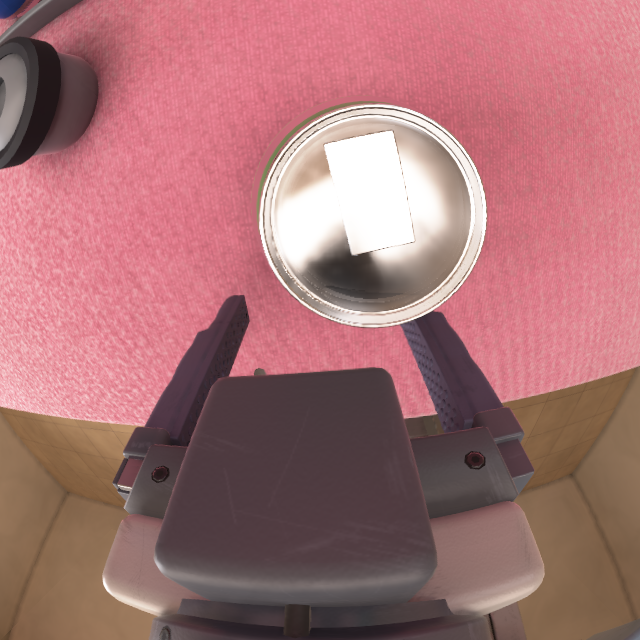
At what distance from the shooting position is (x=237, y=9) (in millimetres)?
107

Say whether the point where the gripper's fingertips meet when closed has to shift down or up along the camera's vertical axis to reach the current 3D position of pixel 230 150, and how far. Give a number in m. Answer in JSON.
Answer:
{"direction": "up", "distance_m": 0.086}

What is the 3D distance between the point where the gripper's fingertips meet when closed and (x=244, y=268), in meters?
0.056

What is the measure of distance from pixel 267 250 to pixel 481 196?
0.151ft

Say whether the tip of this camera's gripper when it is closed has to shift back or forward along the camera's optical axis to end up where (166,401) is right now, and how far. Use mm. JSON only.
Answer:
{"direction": "back", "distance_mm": 76}

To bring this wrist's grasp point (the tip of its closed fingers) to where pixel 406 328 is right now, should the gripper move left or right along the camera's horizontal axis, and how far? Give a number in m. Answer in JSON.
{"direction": "right", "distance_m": 0.041}

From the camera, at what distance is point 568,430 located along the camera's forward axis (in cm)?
145.9

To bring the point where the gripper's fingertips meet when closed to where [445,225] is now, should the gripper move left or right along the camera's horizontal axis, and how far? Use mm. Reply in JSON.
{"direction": "right", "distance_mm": 27}

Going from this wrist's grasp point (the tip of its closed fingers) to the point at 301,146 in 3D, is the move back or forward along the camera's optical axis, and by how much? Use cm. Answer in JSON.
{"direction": "back", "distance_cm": 11.5}

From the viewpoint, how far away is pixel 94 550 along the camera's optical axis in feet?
5.078

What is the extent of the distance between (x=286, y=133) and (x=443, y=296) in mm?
50

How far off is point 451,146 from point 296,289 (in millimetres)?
45

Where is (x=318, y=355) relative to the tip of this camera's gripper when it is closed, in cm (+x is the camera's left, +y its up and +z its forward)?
(0.1, -3.6, 5.2)

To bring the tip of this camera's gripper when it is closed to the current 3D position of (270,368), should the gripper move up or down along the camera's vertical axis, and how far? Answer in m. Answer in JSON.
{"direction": "down", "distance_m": 0.046}

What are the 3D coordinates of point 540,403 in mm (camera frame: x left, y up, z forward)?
(-1166, -441, 1304)

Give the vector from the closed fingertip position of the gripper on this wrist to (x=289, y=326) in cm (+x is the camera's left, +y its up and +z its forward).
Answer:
(2.0, -1.5, 4.0)

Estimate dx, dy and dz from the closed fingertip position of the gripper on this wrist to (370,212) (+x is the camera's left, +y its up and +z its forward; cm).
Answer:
(-1.0, 1.1, -11.0)

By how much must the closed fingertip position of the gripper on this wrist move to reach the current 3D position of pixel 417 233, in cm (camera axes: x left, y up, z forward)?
(-2.1, 0.8, -10.7)

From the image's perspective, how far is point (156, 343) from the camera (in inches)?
8.51

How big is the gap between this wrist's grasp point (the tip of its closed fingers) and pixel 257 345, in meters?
0.071
